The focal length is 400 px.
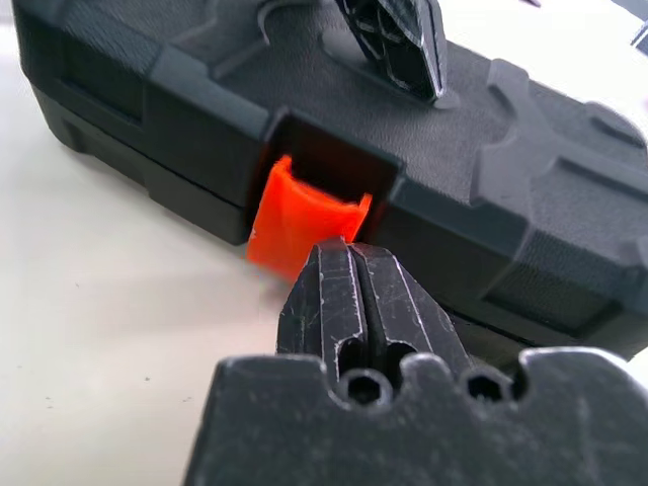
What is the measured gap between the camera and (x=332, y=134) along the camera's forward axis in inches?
4.35

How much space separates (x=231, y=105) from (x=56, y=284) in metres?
0.079

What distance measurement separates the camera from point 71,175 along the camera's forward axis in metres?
0.149

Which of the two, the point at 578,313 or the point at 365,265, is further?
the point at 578,313

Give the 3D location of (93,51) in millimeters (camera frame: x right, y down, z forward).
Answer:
(-64, -53, 111)

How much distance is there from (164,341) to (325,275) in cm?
7.2

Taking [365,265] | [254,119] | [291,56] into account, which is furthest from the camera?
[291,56]

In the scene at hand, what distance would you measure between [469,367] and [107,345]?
0.339ft

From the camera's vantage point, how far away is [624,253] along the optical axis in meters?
0.114

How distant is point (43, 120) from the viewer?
16.2 centimetres

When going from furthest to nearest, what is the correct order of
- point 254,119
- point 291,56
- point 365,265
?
point 291,56, point 254,119, point 365,265

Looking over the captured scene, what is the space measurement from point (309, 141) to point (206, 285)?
61 mm

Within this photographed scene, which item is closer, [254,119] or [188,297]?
[254,119]

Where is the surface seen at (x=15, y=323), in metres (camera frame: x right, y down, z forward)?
(-0.088, 0.025, 0.113)

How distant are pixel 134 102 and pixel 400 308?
0.099 meters

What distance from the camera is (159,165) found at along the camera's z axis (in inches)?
5.09

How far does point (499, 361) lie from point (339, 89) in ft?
0.342

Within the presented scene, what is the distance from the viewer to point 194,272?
0.138 meters

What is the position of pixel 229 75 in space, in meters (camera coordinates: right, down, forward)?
(-0.026, -0.046, 0.113)

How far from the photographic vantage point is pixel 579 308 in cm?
11.3

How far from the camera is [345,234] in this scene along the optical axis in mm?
111

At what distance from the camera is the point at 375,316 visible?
6.6cm

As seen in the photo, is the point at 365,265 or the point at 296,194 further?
the point at 296,194
